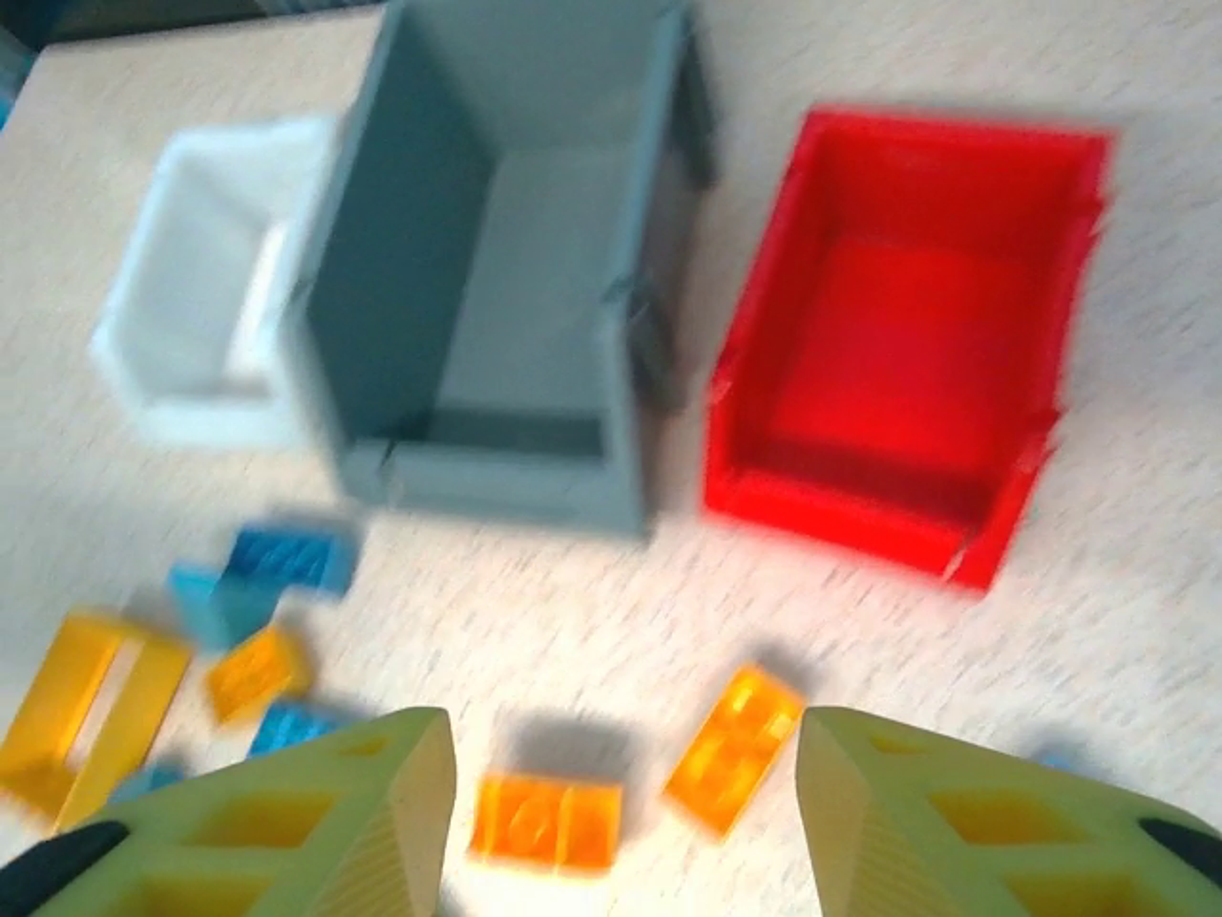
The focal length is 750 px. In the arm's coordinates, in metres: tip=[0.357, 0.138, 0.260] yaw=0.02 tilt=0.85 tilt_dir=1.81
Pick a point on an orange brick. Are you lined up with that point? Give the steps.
Orange brick: pixel (749, 726)
Where the gripper would land, going straight down: (766, 748)
Gap right in the picture: about -0.006 m
Gap up in the picture: about 0.008 m
Picture right, in the arm's axes = (cos(yaw), sin(yaw)) = (cos(0.02), sin(0.02)) = (1.000, 0.020)
Picture up, in the arm's axes = (-sin(yaw), cos(yaw)) = (-0.020, 1.000)
Move = gap right * picture right + gap up * picture up = -0.006 * (1.000, 0.020) + 0.008 * (-0.020, 1.000) = (-0.006, 0.008) m
New position = tip + move = (0.357, 0.138) + (-0.006, 0.008) = (0.351, 0.146) m
Length of the move = sqrt((-0.006)^2 + 0.008^2) = 0.010 m
Lined up (within 0.02 m)? 0.010 < 0.02, so yes
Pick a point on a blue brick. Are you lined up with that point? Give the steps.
Blue brick: pixel (226, 610)
Where the gripper would land, going straight down: (766, 748)
Gap right in the picture: about -0.262 m
Gap up in the picture: about 0.067 m
Picture right, in the arm's axes = (cos(yaw), sin(yaw)) = (cos(0.02), sin(0.02)) = (1.000, 0.020)
Picture up, in the arm's axes = (-sin(yaw), cos(yaw)) = (-0.020, 1.000)
Move = gap right * picture right + gap up * picture up = -0.262 * (1.000, 0.020) + 0.067 * (-0.020, 1.000) = (-0.263, 0.062) m
New position = tip + move = (0.357, 0.138) + (-0.263, 0.062) = (0.094, 0.200) m
Length of the move = sqrt((-0.263)^2 + 0.062^2) = 0.270 m
Lined up (within 0.02 m)? 0.270 >= 0.02, so no
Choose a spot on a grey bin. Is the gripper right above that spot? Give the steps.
Grey bin: pixel (485, 295)
Where the gripper would land, going straight down: (766, 748)
Gap right in the picture: about -0.140 m
Gap up in the picture: about 0.246 m
Picture right, in the arm's axes = (cos(yaw), sin(yaw)) = (cos(0.02), sin(0.02)) = (1.000, 0.020)
Picture up, in the arm's axes = (-sin(yaw), cos(yaw)) = (-0.020, 1.000)
Move = gap right * picture right + gap up * picture up = -0.140 * (1.000, 0.020) + 0.246 * (-0.020, 1.000) = (-0.145, 0.243) m
New position = tip + move = (0.357, 0.138) + (-0.145, 0.243) = (0.212, 0.381) m
Length of the move = sqrt((-0.145)^2 + 0.243^2) = 0.283 m
Lined up (within 0.02 m)? 0.283 >= 0.02, so no
